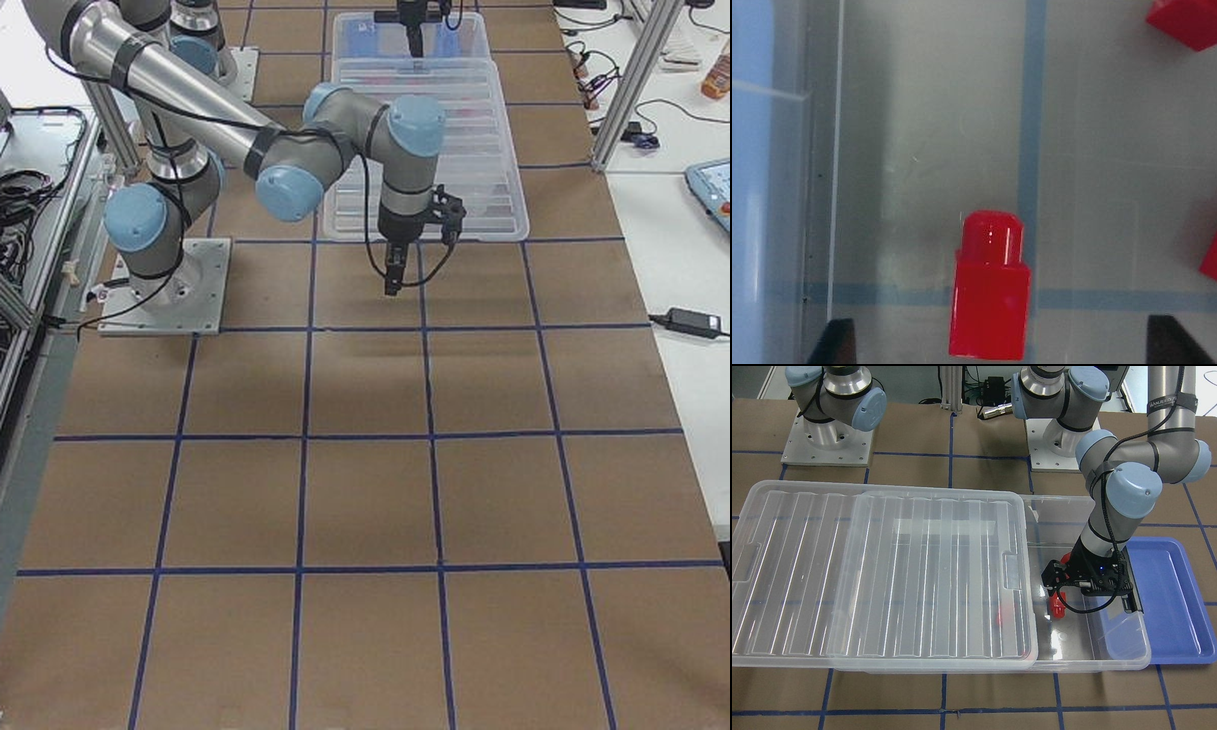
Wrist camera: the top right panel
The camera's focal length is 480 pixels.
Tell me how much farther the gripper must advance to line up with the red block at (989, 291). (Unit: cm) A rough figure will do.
3
